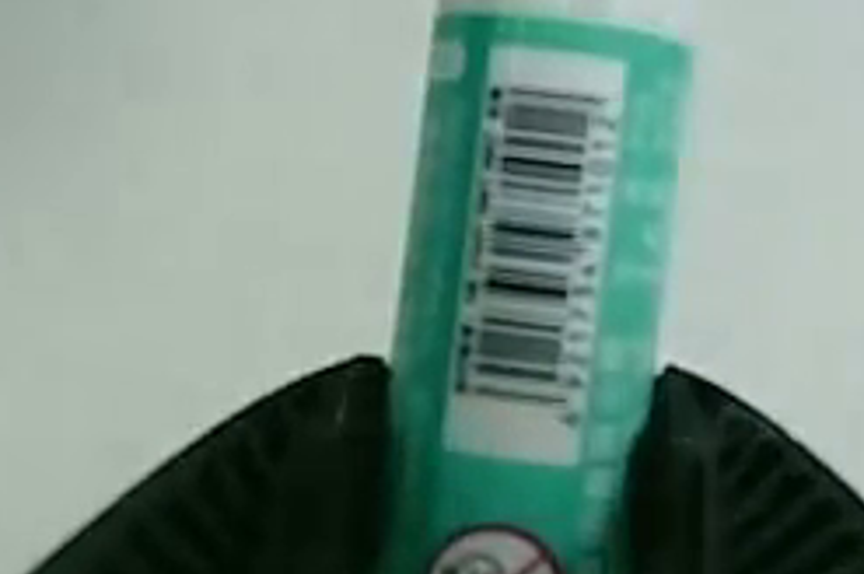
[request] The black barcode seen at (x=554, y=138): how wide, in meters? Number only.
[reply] 0.010
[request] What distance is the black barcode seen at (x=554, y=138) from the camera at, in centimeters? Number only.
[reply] 12.4
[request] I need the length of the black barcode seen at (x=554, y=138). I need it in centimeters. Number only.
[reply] 2.5
